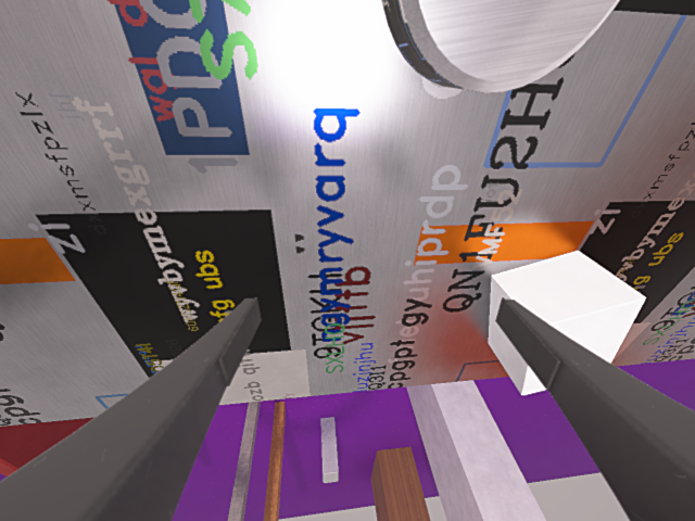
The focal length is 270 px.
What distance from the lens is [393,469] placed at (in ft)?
7.497

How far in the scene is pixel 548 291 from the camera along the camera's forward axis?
0.187m

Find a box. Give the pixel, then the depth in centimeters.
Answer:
(566, 306), 17.5 centimeters

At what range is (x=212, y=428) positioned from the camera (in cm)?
184.4

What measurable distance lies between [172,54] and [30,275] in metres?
0.162

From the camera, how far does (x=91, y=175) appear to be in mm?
138

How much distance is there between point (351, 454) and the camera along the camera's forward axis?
237.9 cm

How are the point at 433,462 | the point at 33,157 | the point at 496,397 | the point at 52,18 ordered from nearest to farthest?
the point at 52,18 < the point at 33,157 < the point at 433,462 < the point at 496,397

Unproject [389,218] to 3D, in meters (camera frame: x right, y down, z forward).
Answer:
(0.026, -0.026, 0.173)

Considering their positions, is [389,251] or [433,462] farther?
[433,462]

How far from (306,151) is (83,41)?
0.096 metres

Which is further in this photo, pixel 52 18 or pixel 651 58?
pixel 651 58

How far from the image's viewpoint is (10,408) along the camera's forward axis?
239 millimetres

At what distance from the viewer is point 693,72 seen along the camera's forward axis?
5.63 inches

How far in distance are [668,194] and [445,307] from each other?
16.7cm

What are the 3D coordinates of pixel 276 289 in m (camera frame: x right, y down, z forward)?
(-0.051, 0.021, 0.196)

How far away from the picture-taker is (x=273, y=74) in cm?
12.3

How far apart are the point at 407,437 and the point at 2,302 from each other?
2.704m
